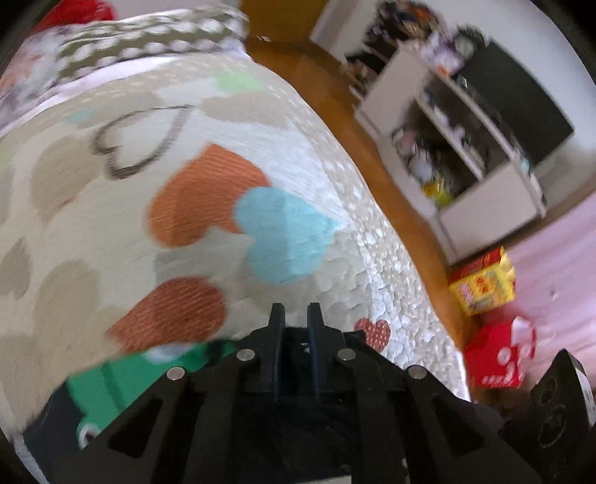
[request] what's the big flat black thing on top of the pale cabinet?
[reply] a tv
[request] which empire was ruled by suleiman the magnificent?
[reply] the ottoman empire
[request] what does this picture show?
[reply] it's a bedroom seen past a black gripper, with a bed under a heart-print quilt and a tv stand by the wall.
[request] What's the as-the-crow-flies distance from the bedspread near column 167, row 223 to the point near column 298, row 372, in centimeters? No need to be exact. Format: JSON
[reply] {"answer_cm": 15}
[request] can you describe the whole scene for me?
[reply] a black gripper reaches over a bed with a quilted cover printed with colourful hearts, and there's a green and dark piece of fabric lying near it. beyond the bed is a wooden floor, with a cluttered pale cabinet holding a black screen. a yellow and red package and a red one sit off to the right, near some pink fabric.
